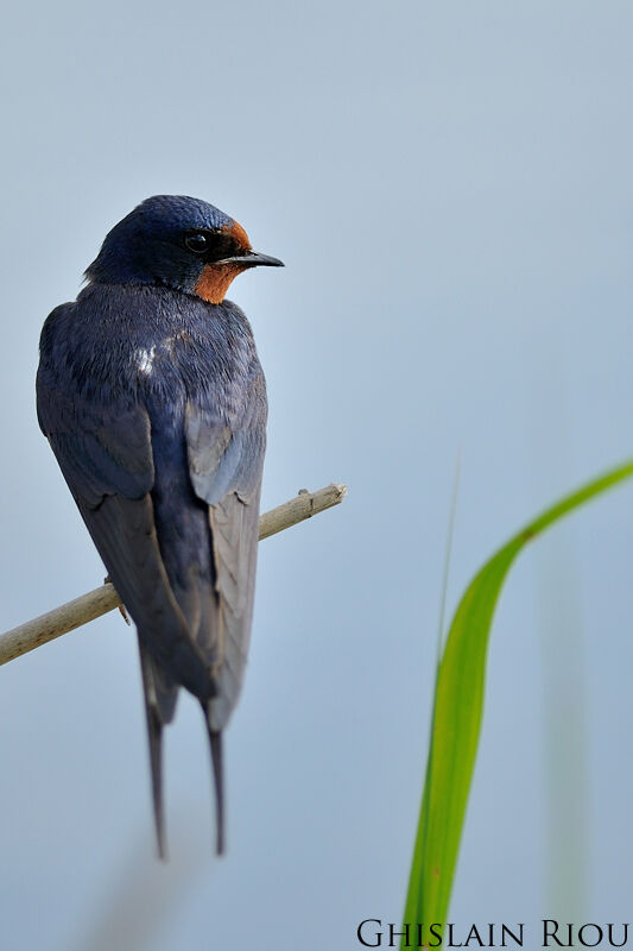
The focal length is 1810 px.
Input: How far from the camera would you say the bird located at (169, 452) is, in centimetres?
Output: 44.3
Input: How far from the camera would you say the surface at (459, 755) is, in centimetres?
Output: 31.5
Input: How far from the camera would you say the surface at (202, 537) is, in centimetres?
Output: 42.2
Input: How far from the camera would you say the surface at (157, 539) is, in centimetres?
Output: 42.0
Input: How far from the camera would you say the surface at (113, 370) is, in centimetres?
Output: 46.5
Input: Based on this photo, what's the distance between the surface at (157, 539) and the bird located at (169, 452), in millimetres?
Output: 31
